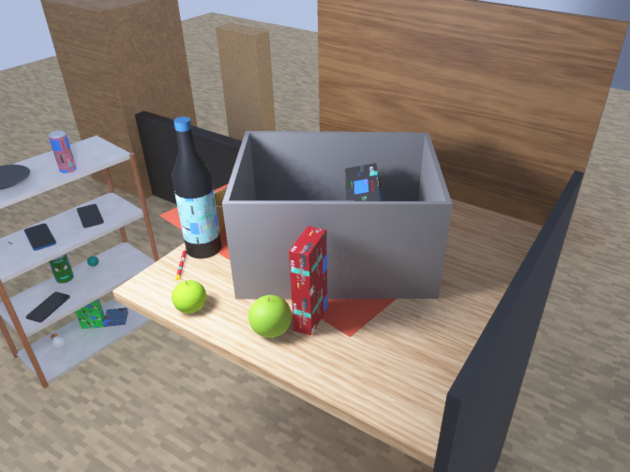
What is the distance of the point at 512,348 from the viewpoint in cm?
102.2

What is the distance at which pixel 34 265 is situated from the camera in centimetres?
189.7

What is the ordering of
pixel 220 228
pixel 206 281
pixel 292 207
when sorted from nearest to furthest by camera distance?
pixel 292 207 < pixel 206 281 < pixel 220 228

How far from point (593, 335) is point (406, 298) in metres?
1.560

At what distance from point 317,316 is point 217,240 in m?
0.317

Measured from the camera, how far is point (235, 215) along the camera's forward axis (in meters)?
0.971

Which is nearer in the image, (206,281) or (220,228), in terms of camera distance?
(206,281)

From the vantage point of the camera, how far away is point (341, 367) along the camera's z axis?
93.4 cm

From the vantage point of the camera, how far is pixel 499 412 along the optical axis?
3.986ft

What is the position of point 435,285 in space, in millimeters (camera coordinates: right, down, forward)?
(234, 96, 1049)

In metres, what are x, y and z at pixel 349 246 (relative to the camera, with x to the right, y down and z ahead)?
(0.063, 0.020, 1.002)

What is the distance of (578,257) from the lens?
267.6 centimetres

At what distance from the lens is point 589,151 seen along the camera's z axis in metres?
1.175

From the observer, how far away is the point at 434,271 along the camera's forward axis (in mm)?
1029

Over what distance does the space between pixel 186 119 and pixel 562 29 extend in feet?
2.551

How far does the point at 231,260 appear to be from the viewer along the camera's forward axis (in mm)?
1029

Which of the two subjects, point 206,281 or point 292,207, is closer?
point 292,207

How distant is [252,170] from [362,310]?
41.6cm

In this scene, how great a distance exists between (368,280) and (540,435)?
122.1cm

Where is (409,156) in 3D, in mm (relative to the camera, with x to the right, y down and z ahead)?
(211, -177, 1213)

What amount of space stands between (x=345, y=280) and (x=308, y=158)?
321 millimetres

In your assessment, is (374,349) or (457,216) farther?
(457,216)

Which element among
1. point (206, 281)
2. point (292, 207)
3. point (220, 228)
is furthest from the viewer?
point (220, 228)
